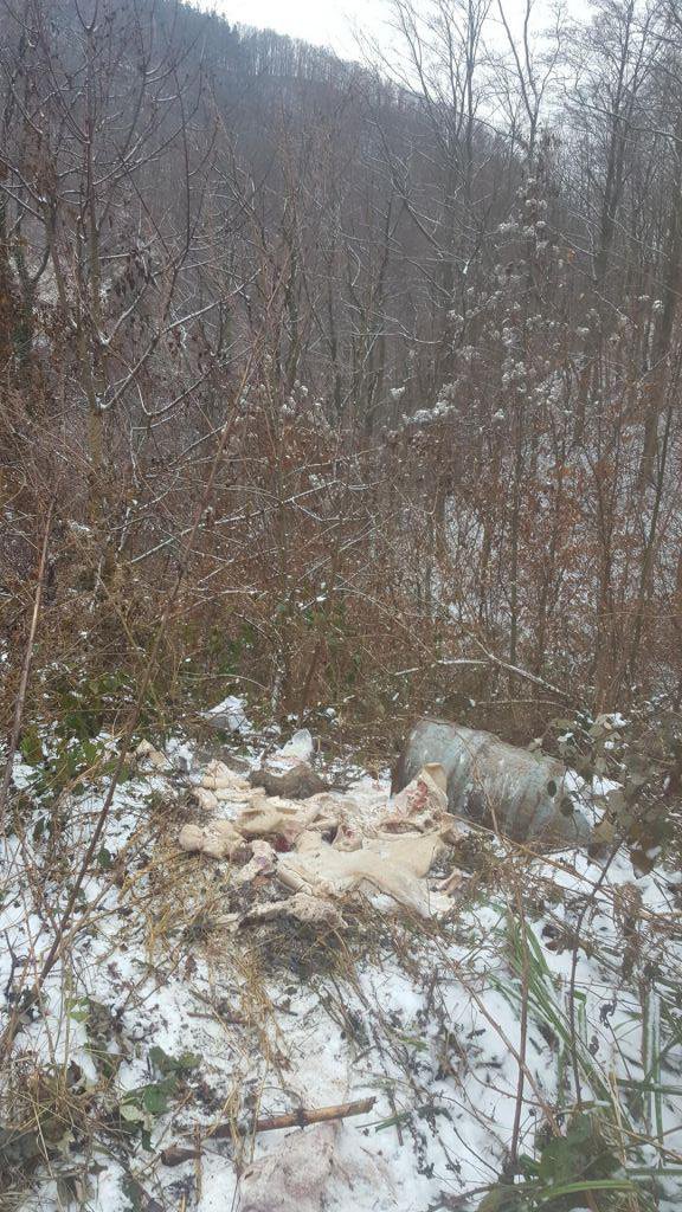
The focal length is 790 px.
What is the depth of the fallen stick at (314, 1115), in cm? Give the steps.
Endpoints: (255, 1126), (373, 1106)
Real size ≈ 29.3 cm
Apparent size = sqrt((373 - 255)^2 + (1126 - 1106)^2) = 120 px
Distance = focal length * real size / apparent size = 790 * 29.3 / 120 = 192.9 cm
